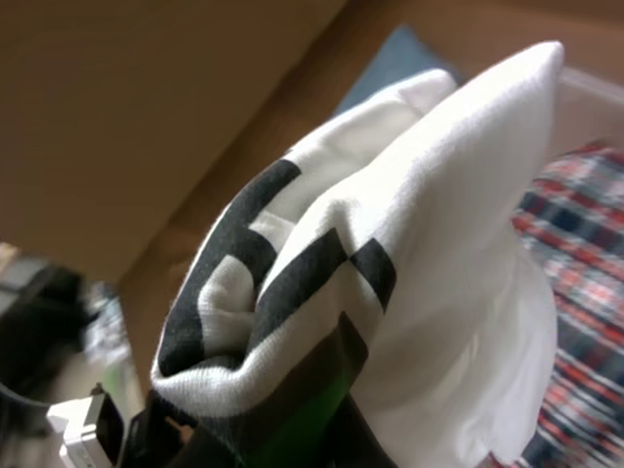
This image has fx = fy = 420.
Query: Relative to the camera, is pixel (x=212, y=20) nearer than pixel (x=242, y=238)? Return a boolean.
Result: false
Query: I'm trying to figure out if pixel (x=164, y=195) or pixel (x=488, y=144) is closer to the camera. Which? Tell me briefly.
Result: The nearer one is pixel (x=488, y=144).
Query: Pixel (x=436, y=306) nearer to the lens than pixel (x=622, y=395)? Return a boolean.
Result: true
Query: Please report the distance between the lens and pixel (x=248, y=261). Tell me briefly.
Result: Close to 3.5 in.
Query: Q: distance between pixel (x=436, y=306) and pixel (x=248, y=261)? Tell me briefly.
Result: They're about 3.1 in apart.
